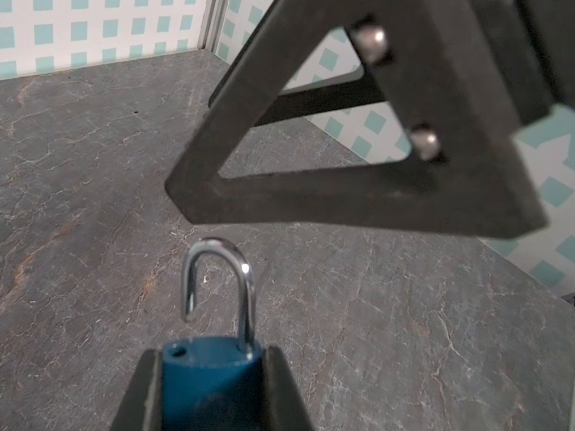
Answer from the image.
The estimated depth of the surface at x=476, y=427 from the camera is 39.5 centimeters.
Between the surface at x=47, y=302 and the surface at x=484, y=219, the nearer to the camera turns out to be the surface at x=484, y=219.
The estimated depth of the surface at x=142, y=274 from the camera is 34.9 centimeters.
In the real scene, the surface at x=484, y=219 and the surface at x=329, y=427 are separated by 29.5 centimeters, point to point.
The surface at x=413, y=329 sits 44.4 centimeters from the camera.
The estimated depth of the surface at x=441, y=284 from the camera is 51.1 centimeters.
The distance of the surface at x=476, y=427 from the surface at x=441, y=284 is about 15.1 centimeters.
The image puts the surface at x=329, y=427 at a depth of 33.7 centimeters.
